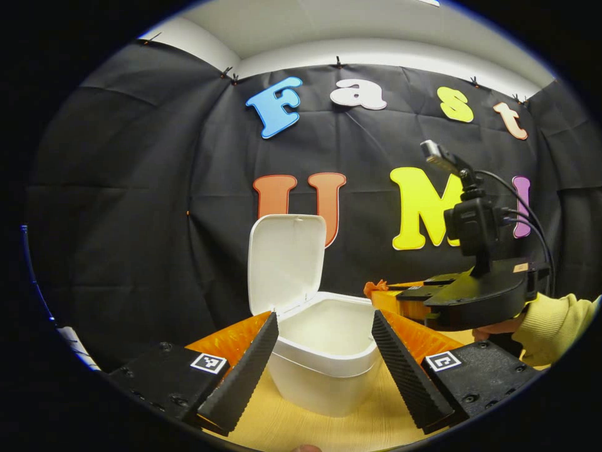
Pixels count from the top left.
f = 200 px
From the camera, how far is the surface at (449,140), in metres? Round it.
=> The surface at (449,140) sits about 0.55 m away.
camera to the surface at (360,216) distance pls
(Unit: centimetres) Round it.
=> Somewhere near 58 cm.
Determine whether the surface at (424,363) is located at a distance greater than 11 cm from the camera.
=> no
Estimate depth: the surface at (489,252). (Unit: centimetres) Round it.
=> The camera is 12 cm from the surface at (489,252).
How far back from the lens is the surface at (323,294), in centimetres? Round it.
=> Estimated at 39 cm.
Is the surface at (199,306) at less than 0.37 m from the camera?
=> no
